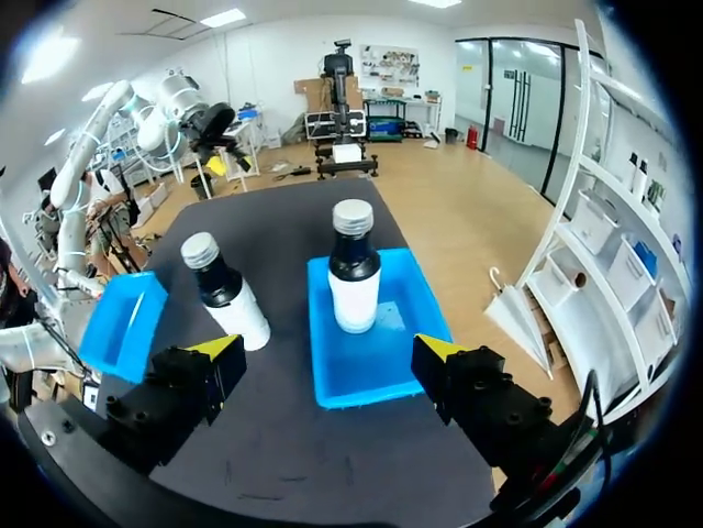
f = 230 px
| width of the grey cap seen at <353, 215> | 3.9 centimeters |
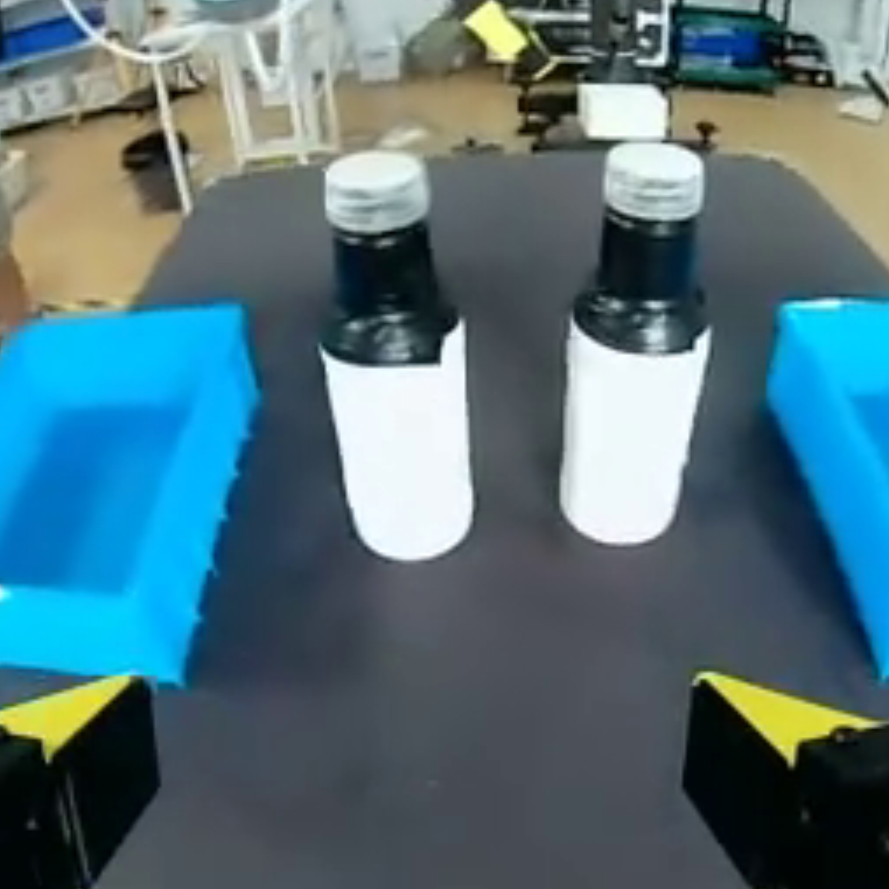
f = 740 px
| width of the bottle seen at <397, 327> | 5.8 centimeters |
